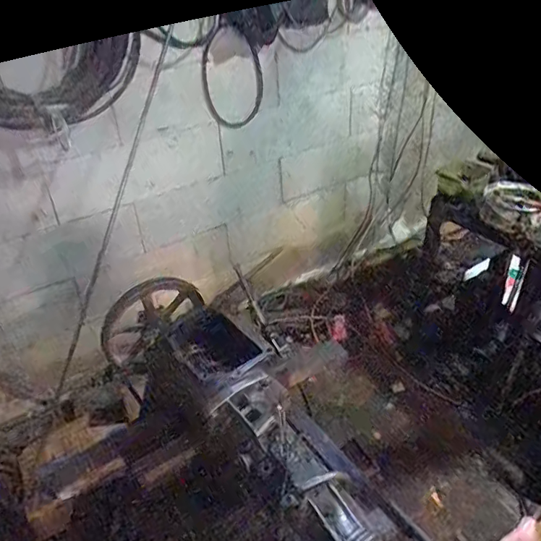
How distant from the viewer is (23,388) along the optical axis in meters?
1.655

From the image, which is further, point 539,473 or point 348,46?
point 348,46

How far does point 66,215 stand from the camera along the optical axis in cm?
153.2

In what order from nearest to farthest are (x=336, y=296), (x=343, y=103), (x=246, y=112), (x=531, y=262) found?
(x=531, y=262) < (x=246, y=112) < (x=343, y=103) < (x=336, y=296)

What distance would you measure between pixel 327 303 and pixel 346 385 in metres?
0.404

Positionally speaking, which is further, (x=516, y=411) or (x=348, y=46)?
(x=348, y=46)

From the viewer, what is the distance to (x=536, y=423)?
4.959ft

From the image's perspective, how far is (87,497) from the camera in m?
0.912

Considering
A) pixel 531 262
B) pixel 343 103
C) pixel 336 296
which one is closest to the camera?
pixel 531 262

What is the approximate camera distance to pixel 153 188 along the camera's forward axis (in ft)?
4.927

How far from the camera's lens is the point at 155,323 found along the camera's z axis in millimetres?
1044

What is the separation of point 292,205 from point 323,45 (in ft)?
1.902

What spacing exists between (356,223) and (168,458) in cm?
153.3

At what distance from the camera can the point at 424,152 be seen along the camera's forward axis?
7.227 ft

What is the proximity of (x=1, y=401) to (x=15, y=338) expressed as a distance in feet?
0.897

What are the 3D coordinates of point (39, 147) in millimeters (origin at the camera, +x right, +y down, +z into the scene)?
(-551, -294, 1200)

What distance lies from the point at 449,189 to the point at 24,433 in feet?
5.147

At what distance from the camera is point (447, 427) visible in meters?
1.626

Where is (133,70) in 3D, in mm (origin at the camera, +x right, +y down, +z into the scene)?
(-352, -514, 1294)

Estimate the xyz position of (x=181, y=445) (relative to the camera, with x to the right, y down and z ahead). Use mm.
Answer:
(-157, 307, 885)

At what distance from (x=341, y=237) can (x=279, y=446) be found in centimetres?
152.9

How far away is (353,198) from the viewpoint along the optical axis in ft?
7.043

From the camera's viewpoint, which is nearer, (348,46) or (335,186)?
(348,46)
